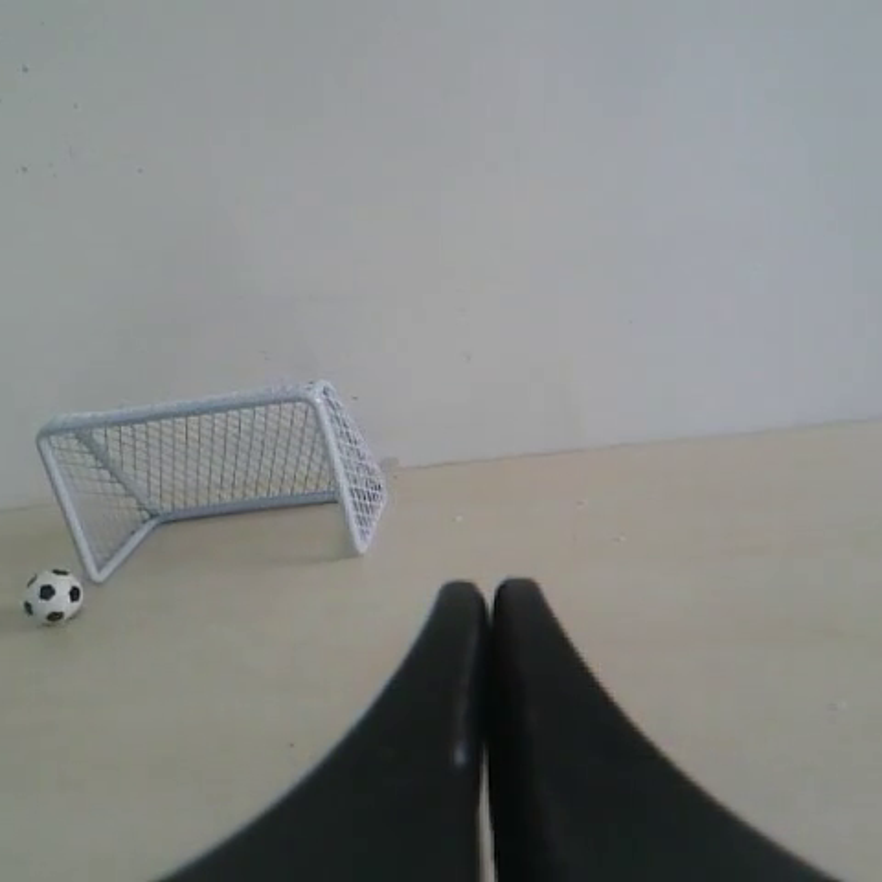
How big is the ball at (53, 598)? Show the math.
Real size ≈ 3.6 cm
Edges: (53, 570), (53, 623)
Size in pixels = 623 − 570 = 53 px
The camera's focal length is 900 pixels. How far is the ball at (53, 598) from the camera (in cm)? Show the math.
Depth = focal length × real size ÷ size in pixels = 900 × 3.6 ÷ 53 = 61.1 cm
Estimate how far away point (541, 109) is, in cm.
60.2
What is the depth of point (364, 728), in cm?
8.1
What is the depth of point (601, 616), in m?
0.507
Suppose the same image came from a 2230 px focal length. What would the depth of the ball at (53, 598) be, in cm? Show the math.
Depth = focal length × real size ÷ size in pixels = 2230 × 3.6 ÷ 53 = 151.5 cm
